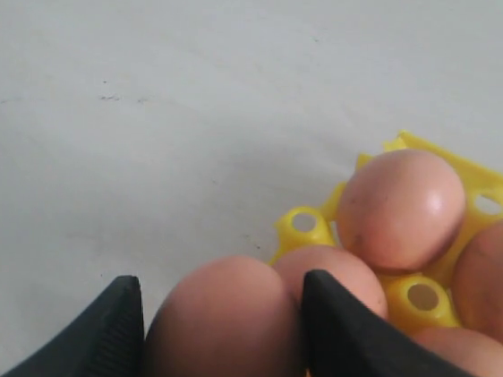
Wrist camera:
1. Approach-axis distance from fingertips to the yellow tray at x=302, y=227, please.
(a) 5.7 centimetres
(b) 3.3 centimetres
(a) 5.7 centimetres
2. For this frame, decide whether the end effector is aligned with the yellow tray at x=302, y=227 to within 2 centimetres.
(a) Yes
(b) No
(b) No
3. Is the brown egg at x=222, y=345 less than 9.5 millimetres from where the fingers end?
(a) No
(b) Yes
(a) No
